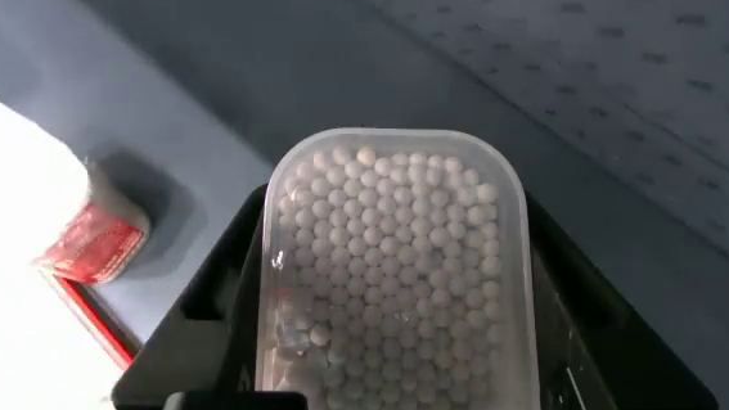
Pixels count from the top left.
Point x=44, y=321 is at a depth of 25 cm.
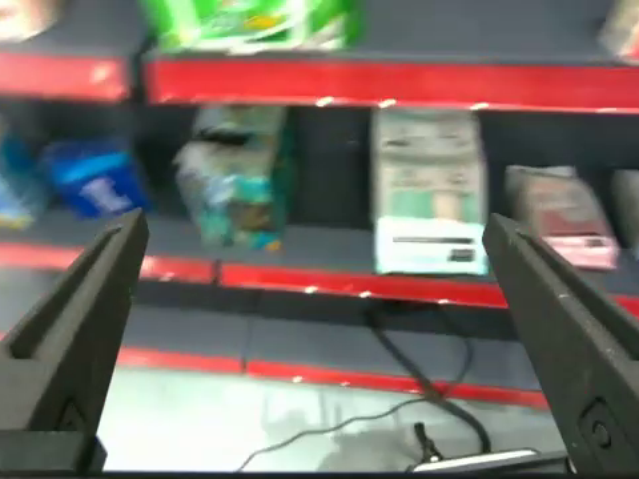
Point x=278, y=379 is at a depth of 110 cm.
